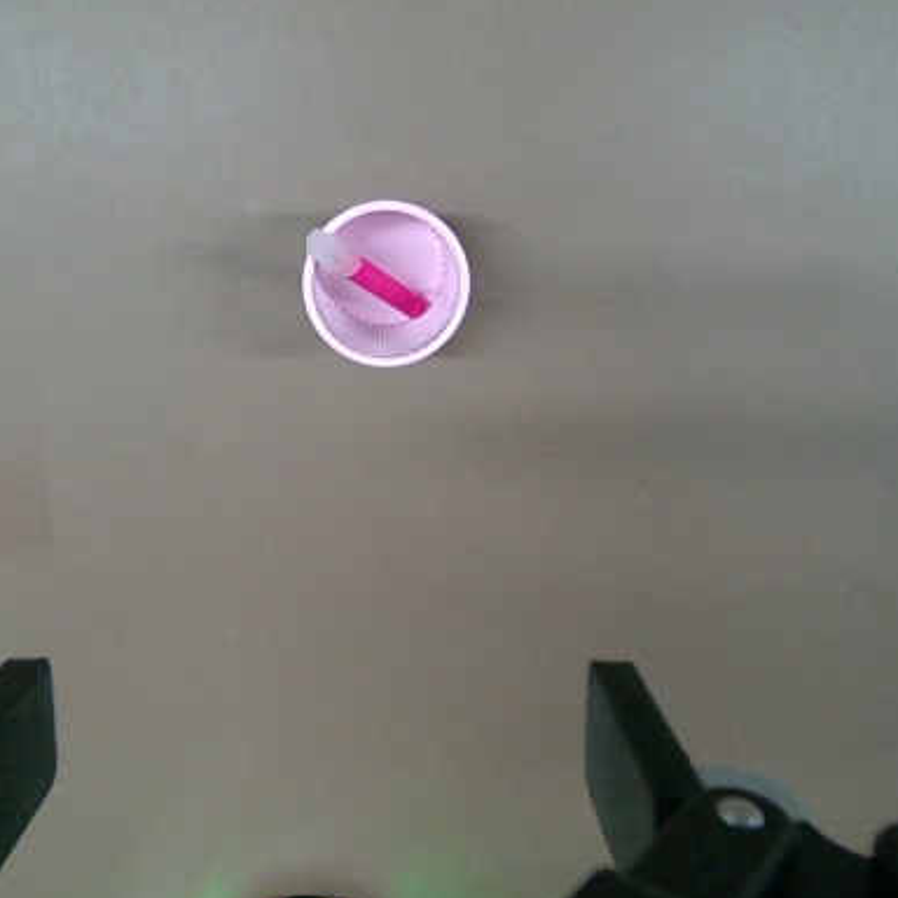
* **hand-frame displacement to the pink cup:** right 24 mm, up 114 mm, forward 421 mm
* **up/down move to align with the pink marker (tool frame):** up 98 mm
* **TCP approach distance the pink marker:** 322 mm
